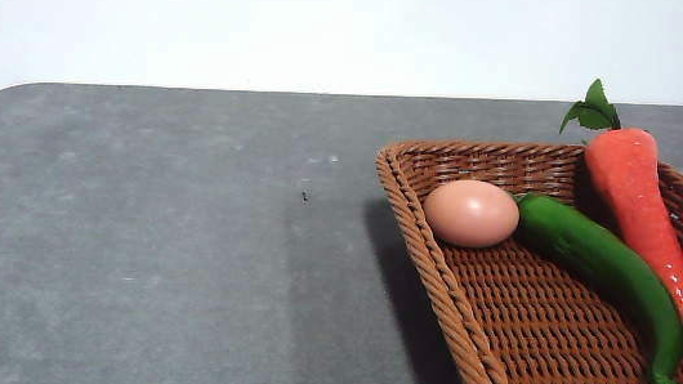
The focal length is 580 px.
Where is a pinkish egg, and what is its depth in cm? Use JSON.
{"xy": [471, 211], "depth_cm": 39.2}
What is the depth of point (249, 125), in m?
0.645
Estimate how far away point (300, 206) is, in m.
0.485
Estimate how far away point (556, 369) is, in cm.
30.9
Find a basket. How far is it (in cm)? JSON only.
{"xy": [477, 373], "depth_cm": 22.9}
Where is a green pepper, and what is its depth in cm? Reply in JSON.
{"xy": [606, 271], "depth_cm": 35.5}
